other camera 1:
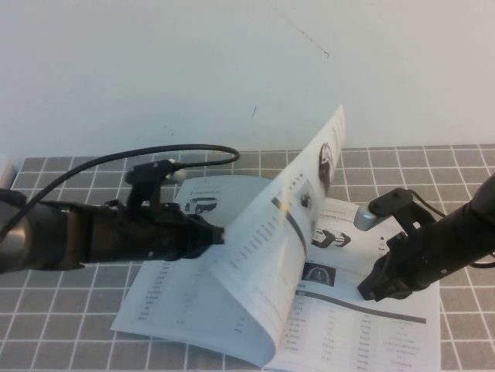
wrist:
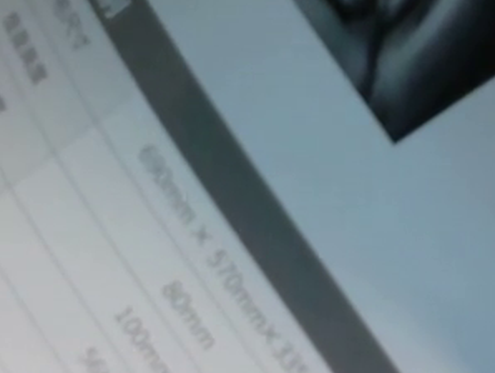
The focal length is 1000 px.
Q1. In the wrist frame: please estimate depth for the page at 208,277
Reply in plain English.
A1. The z-distance from the camera to the page at 208,277 is 5.2 in.

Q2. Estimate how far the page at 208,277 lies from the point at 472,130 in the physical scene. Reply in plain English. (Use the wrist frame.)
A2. The distance separating the point at 472,130 and the page at 208,277 is roughly 1.5 in.

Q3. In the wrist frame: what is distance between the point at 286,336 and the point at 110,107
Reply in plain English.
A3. Measured point to point, the point at 286,336 and the point at 110,107 are 1.5 in apart.

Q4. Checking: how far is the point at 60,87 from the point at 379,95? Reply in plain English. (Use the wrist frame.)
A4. Measured in 3D, the distance from the point at 60,87 to the point at 379,95 is 1.7 in.

